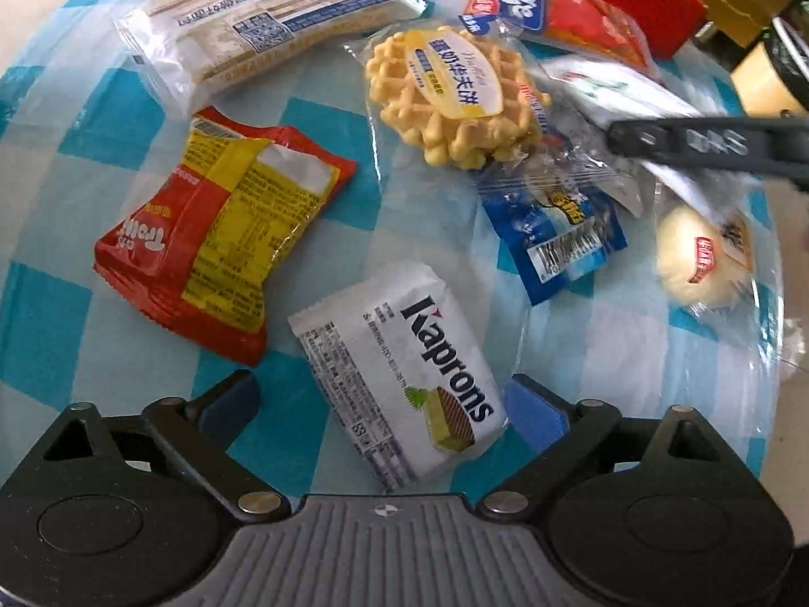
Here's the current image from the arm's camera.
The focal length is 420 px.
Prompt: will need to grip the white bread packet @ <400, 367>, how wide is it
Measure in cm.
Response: 6.0 cm or so.

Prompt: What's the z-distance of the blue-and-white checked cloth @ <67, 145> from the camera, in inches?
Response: 6.1 in or so.

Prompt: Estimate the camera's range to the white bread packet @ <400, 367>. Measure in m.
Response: The white bread packet @ <400, 367> sits about 0.153 m away.

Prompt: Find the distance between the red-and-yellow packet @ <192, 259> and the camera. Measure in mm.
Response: 134 mm, roughly.

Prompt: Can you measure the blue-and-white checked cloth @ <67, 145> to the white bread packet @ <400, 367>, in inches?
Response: Roughly 7.5 in in a straight line.

